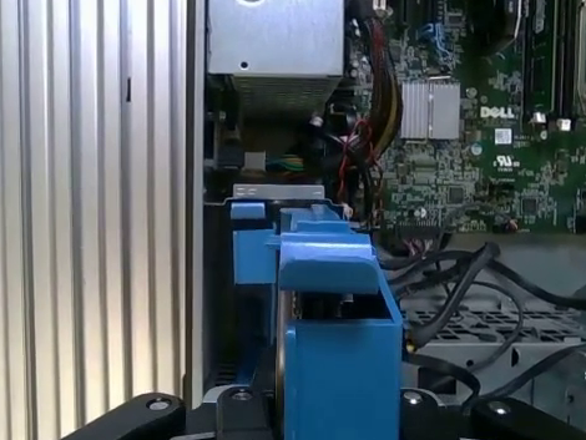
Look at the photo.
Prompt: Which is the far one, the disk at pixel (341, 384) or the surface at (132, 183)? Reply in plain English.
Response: That's the surface at (132, 183).

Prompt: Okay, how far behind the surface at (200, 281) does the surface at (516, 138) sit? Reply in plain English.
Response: By about 15.9 cm.

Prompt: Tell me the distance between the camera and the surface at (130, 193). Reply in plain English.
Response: 38.9 cm, roughly.

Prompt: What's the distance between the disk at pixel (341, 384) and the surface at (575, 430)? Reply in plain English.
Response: Estimated: 4.8 cm.

